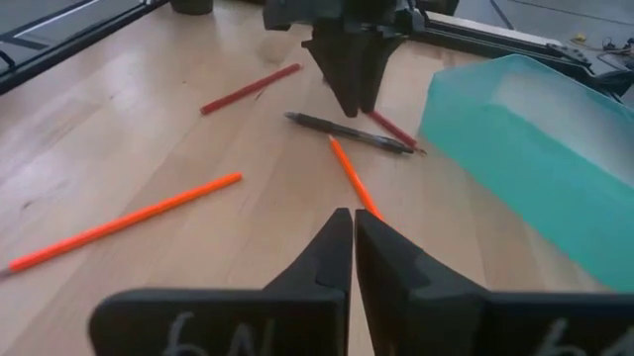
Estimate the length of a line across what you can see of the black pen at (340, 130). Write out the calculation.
Real span ≈ 14.6 cm
Edge pixels: (284, 114), (413, 151)
Span in pixels = √((413 − 284)² + (151 − 114)²) = 134 px
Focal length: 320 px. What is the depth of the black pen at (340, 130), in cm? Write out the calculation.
Distance from the camera = focal length × real span / span in pixels = 320 × 14.6 / 134 = 34.9 cm
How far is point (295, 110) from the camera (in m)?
0.37
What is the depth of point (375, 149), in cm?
34.2
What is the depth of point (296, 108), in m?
0.38
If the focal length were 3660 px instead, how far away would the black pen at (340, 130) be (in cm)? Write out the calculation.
Distance from the camera = focal length × real span / span in pixels = 3660 × 14.6 / 134 = 398.8 cm
